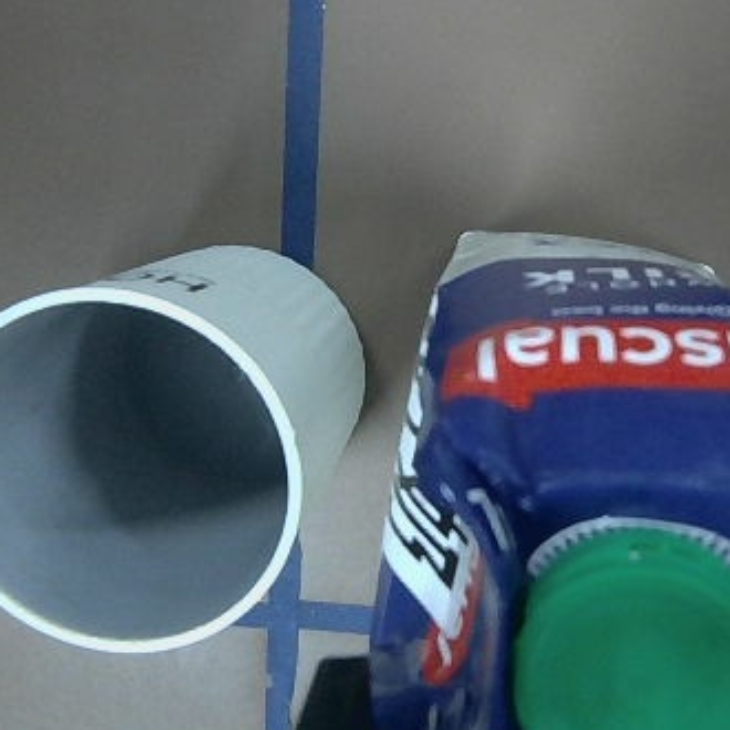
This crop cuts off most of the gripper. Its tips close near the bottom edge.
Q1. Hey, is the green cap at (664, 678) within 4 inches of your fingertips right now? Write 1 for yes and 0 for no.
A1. 1

